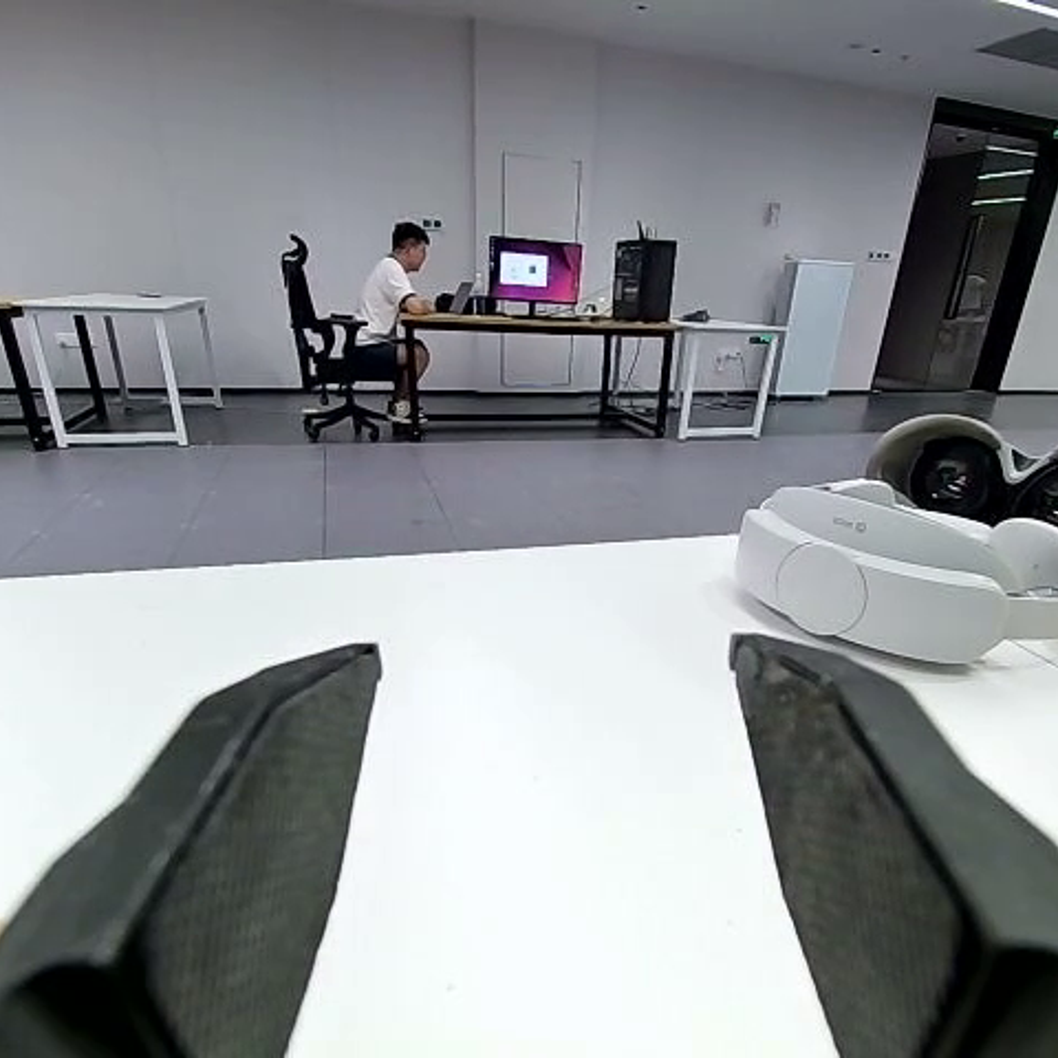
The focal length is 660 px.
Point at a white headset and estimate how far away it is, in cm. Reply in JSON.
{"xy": [867, 571], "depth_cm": 34.1}
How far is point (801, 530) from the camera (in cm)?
38.3
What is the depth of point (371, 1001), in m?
0.178
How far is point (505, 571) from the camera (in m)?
0.416
